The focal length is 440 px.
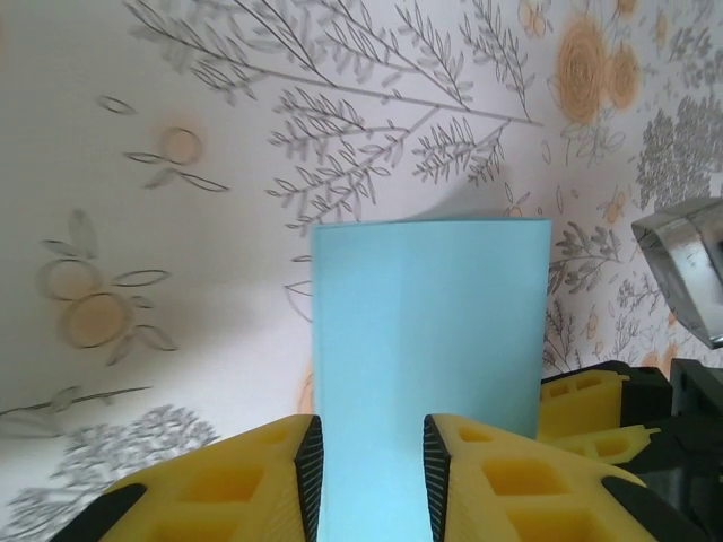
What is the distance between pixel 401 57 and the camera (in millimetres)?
134

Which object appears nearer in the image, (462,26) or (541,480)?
(541,480)

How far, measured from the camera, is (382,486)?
15.2 centimetres

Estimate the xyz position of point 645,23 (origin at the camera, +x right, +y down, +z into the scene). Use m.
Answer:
(0.146, -0.130, 0.227)

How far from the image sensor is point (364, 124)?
0.129m

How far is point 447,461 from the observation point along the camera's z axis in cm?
7.1

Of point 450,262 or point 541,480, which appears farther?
point 450,262

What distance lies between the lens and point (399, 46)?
133 mm

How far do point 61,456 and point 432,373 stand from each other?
0.354 feet

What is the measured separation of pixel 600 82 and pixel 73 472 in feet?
0.818

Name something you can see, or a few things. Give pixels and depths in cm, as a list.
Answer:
- paper [429,306]: 15.1 cm

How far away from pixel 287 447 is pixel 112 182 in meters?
0.066

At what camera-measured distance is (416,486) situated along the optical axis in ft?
0.521

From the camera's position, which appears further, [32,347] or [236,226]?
[236,226]

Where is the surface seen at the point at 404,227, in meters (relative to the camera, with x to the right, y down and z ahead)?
(0.013, -0.014, 0.143)

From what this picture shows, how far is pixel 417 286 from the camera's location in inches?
5.83

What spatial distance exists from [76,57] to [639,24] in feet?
0.841

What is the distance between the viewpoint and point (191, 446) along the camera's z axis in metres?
0.111
